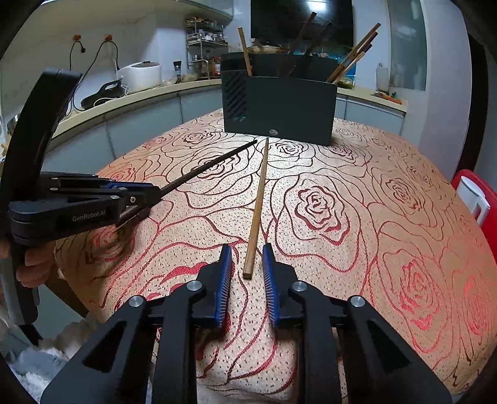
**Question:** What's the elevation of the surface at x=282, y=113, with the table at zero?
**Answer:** 4.7 cm.

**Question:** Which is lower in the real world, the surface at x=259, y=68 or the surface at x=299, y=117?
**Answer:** The surface at x=299, y=117.

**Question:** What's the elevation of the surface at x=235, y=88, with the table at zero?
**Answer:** 9.1 cm.

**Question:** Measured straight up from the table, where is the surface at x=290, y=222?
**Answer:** 0.0 cm.

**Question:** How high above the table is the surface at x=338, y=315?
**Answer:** 3.8 cm.

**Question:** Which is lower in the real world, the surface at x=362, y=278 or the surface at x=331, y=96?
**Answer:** The surface at x=362, y=278.

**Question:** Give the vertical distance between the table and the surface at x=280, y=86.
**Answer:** 9.7 cm.

